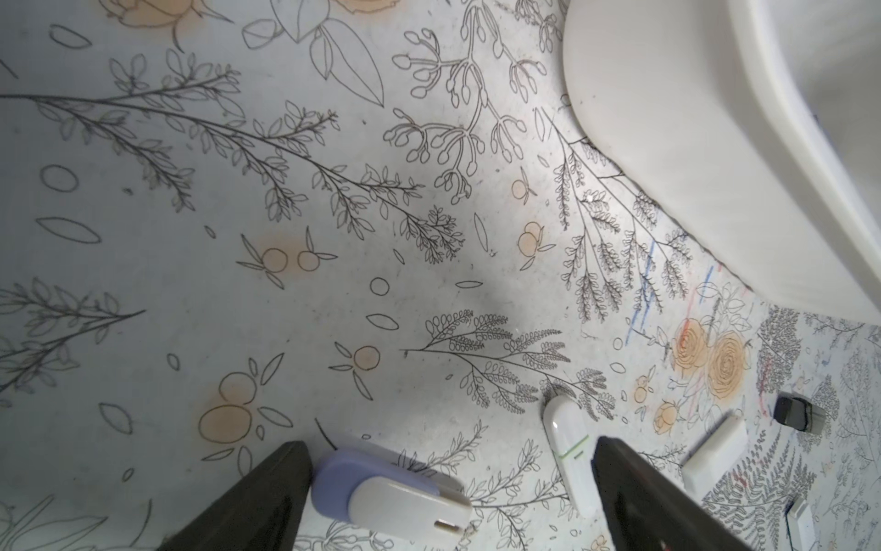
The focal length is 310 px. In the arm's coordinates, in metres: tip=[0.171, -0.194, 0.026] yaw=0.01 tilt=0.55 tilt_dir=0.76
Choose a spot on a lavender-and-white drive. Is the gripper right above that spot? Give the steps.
Lavender-and-white drive: at (381, 495)
Where the gripper would land: (424, 420)
Offset right in the picture ~ -0.016 m
Offset up in the picture ~ -0.019 m
Picture right, in the arm's axes = (cos(yaw), sin(yaw)) = (cos(0.01), sin(0.01)) = (1.000, 0.010)
Picture up, in the arm's axes = (-sin(yaw), cos(yaw)) = (-0.010, 1.000)
Move = offset right * picture right + offset up * picture up = -0.016 * (1.000, 0.010) + (-0.019) * (-0.010, 1.000) = (-0.016, -0.019) m
Target = tip + move = (0.171, -0.194) + (-0.016, -0.019) = (0.155, -0.213) m
Distance to move = sqrt((-0.016)**2 + (-0.019)**2) = 0.025 m
Lined up (within 0.02 m)? 0.025 >= 0.02, so no
